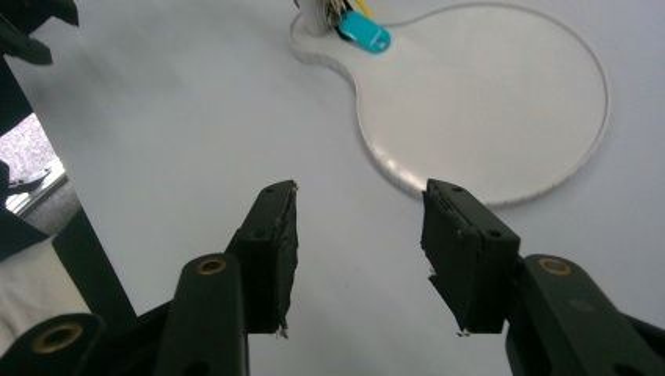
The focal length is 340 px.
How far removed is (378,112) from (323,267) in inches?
4.84

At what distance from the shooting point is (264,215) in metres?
0.083

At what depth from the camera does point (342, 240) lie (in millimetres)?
246

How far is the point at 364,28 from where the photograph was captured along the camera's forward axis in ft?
0.923

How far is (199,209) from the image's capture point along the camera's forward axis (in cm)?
28.5

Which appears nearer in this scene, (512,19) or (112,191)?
(512,19)

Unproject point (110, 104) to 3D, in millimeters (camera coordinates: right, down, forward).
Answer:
(-231, -87, 354)

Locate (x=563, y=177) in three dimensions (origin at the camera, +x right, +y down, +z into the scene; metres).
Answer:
(0.146, -0.006, 0.213)

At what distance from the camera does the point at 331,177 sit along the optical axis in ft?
0.869

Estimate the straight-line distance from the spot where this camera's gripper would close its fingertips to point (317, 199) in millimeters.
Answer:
150

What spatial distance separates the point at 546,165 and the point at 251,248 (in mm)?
215

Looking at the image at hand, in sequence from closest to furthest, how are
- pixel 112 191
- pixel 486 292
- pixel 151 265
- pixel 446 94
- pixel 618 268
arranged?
pixel 486 292 < pixel 618 268 < pixel 446 94 < pixel 151 265 < pixel 112 191

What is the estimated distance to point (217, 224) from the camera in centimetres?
27.6

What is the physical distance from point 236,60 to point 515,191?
27.1 centimetres

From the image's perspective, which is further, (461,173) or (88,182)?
(88,182)

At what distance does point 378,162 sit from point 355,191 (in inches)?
1.13

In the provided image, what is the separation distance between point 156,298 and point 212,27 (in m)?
0.270

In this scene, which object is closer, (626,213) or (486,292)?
(486,292)

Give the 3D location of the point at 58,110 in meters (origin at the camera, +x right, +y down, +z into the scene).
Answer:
(-0.300, -0.085, 0.371)

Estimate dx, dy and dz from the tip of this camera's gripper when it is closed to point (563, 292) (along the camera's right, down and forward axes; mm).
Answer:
(32, 12, -52)

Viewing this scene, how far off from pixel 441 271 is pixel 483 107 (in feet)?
0.624

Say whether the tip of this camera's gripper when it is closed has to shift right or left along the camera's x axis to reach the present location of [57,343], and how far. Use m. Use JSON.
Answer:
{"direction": "left", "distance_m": 0.051}

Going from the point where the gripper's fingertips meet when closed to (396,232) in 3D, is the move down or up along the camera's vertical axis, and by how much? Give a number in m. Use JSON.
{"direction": "down", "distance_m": 0.025}

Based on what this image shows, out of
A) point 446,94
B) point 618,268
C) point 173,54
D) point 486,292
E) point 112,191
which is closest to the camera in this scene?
point 486,292

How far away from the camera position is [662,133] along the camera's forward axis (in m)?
0.218

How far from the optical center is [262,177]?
0.280 metres

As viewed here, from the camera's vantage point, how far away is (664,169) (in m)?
0.211
